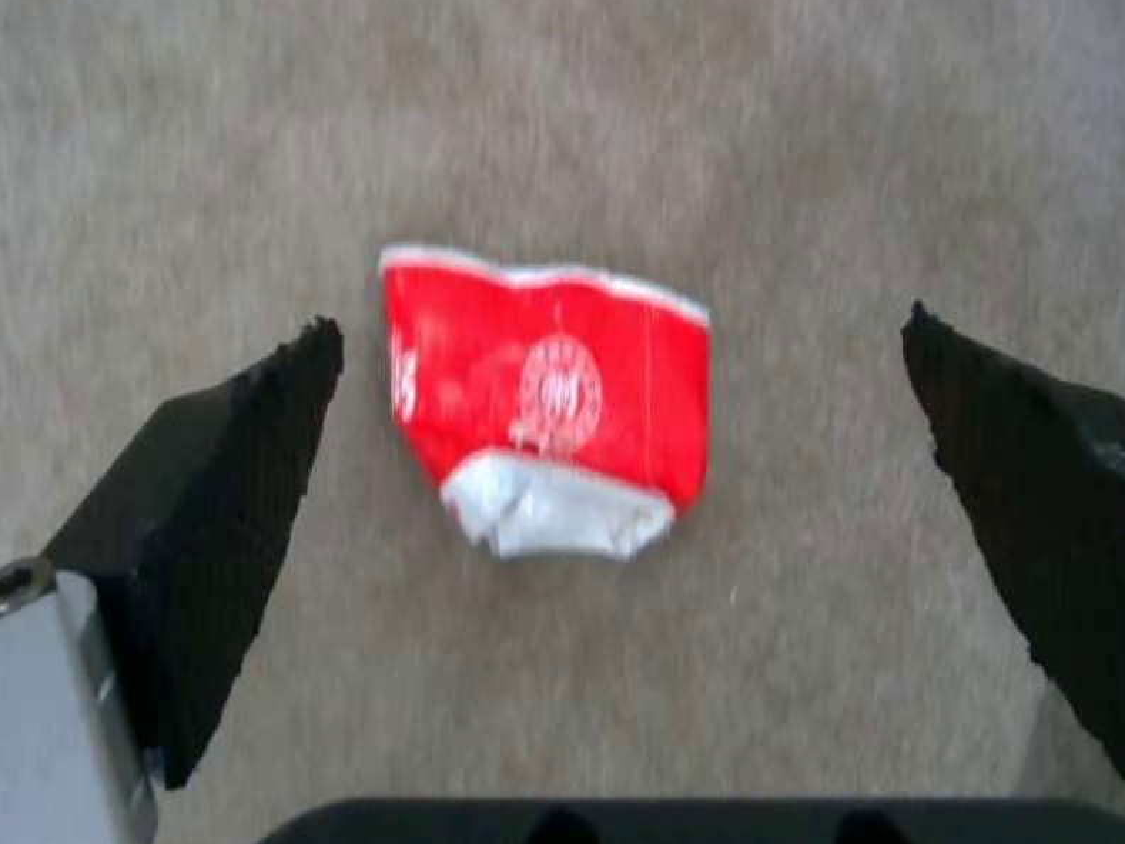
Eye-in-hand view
Let me know the length of the red-white snack packet.
Answer: 5.8 inches
Where along the depth axis is the red-white snack packet, counting from the camera?
Answer: 12.2 inches
